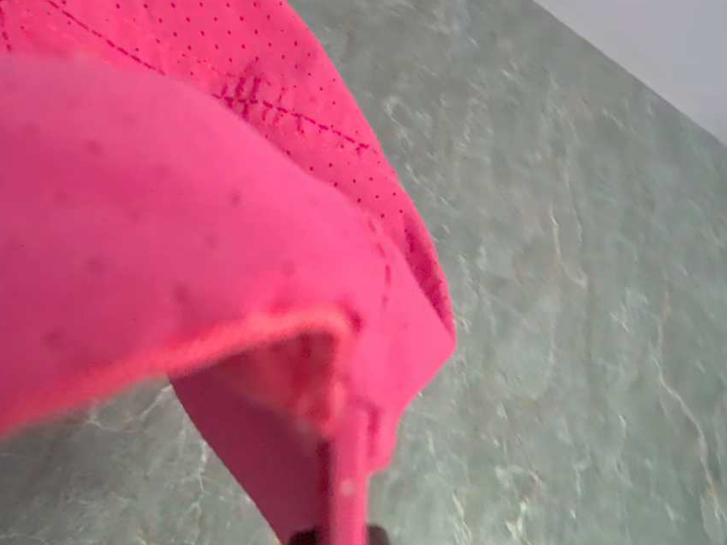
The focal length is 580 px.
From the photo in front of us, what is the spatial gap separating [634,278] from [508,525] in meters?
0.215

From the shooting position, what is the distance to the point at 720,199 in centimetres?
54.1

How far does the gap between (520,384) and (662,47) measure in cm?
41.2

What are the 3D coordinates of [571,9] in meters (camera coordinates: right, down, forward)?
(0.211, -0.254, 0.597)

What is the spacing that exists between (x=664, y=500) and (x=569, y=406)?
0.073 meters

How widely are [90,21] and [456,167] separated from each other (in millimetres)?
330

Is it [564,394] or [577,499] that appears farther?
[564,394]

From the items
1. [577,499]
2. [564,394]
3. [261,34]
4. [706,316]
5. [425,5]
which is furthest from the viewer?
[425,5]

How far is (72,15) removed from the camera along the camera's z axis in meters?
0.119

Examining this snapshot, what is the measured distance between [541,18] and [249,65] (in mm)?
521

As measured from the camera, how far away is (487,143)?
45.1 centimetres

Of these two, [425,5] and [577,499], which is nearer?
[577,499]

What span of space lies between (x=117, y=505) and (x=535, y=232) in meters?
0.315

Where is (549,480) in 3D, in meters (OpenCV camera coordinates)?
(0.102, 0.107, 0.341)

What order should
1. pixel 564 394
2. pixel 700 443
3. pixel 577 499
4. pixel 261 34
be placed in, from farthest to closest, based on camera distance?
1. pixel 700 443
2. pixel 564 394
3. pixel 577 499
4. pixel 261 34

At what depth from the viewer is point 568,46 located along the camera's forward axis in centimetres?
56.6

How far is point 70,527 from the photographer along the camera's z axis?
0.237 m

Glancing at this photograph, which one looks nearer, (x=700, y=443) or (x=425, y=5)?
(x=700, y=443)

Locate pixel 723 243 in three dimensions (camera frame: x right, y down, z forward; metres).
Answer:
(0.300, -0.025, 0.510)

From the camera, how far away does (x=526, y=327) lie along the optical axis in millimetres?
384

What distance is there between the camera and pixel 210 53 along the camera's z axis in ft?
0.432

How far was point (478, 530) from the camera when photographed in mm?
309

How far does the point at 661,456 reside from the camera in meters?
0.379
